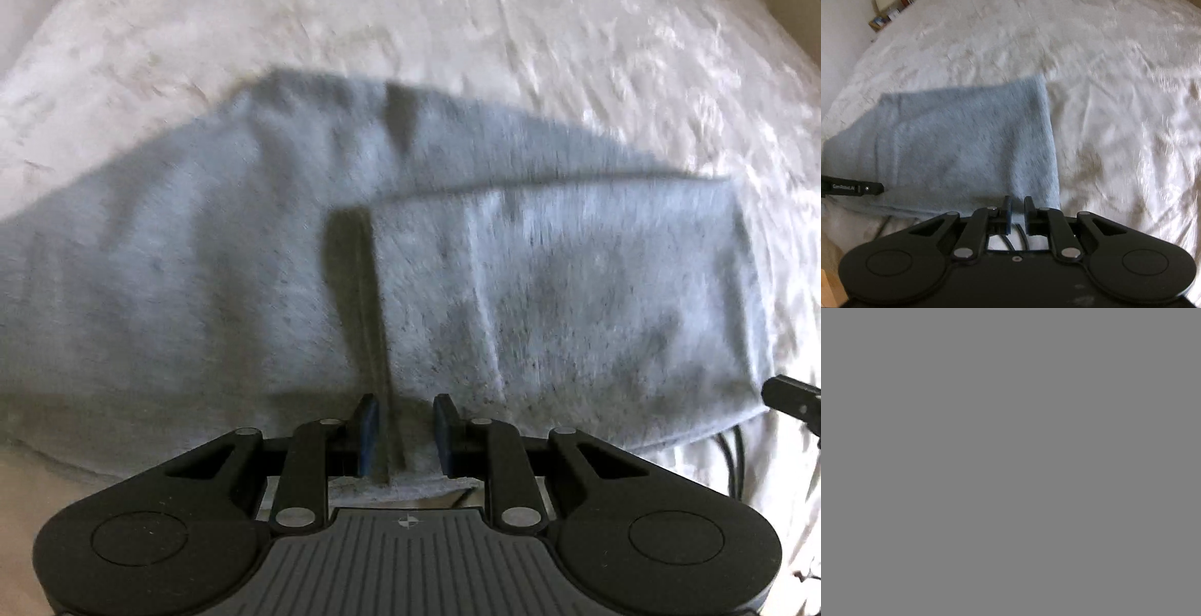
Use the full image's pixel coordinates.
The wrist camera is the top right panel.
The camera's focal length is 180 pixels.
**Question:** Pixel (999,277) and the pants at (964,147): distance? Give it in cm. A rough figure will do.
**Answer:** approx. 20 centimeters

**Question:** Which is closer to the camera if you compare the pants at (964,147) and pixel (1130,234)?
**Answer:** pixel (1130,234)

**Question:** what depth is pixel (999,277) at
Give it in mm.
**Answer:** approx. 46 millimeters

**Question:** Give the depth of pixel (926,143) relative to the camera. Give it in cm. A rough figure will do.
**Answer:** approx. 24 centimeters

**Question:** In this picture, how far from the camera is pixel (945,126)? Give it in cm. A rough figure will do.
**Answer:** approx. 24 centimeters

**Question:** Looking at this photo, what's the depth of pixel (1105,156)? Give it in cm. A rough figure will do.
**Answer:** approx. 19 centimeters

